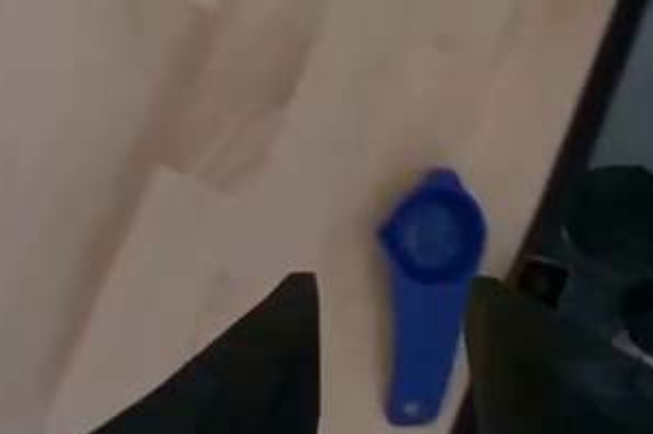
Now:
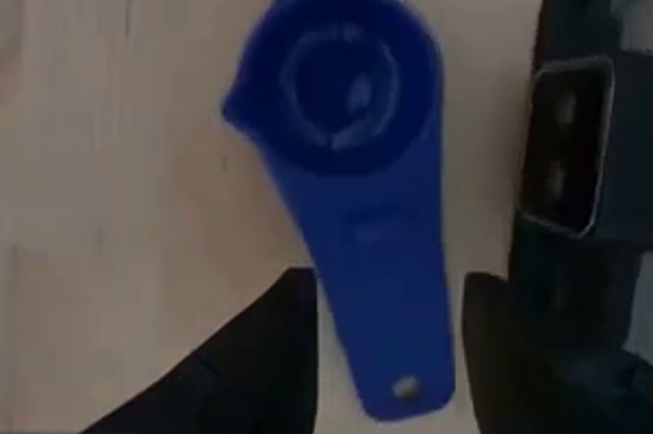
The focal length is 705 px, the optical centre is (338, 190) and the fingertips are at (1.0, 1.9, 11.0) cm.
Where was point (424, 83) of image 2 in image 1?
[474, 247]
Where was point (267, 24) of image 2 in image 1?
[410, 196]
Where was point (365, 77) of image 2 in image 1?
[444, 235]
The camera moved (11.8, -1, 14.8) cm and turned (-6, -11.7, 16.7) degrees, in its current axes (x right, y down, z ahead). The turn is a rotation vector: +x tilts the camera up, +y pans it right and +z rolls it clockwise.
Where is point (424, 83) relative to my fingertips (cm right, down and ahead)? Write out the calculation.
Same point in image 1: (474, 247)
Lens distortion: small
Without the rotation = (474, 247) rotated by (6, 11.7, -16.7) degrees = (630, 109)
Parallax in x = 630 - 424 = 206 px
Pixels from centre = 630 - 338 = 292 px
Depth = (focal length × move right - pixels from centre × move ahead) / parallax = (705 × 11.8 - 292 × 14.8) / 206 = (8319 - 4321.6) / 206 = 3997.4 / 206 = 19.4 cm
Right of the camera = (x - centre x) × depth / focal length = (424 - 338) × 19.4 / 705 = 2.4 cm
Down from the camera = (y - centre y) × depth / focal length = (83 - 190) × 19.4 / 705 = -2.9 cm
Offset = (right, down, depth) - fingertips = (2.4, -2.9, 19.4) - (1.0, 1.9, 11.0) = (1.4, -4.8, 8.4) cm
Would closing now pinch that exact spot? no
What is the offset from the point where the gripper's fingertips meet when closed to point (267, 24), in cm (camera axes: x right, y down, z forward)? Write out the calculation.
Same point in image 1: (410, 196)
Lens distortion: small
Without the rotation = (410, 196) rotated by (6, 11.7, -16.7) degrees = (547, 78)
Parallax in x = 547 - 267 = 280 px
Pixels from centre = 547 - 338 = 209 px
Depth = (focal length × move right - pixels from centre × move ahead) / parallax = (705 × 11.8 - 209 × 14.8) / 280 = (8319 - 3093.2) / 280 = 5225.8 / 280 = 18.7 cm
Right of the camera = (x - centre x) × depth / focal length = (267 - 338) × 18.7 / 705 = -1.9 cm
Down from the camera = (y - centre y) × depth / focal length = (24 - 190) × 18.7 / 705 = -4.4 cm
Offset = (right, down, depth) - fingertips = (-1.9, -4.4, 18.7) - (1.0, 1.9, 11.0) = (-2.9, -6.3, 7.7) cm
Would closing now pinch that exact spot? no
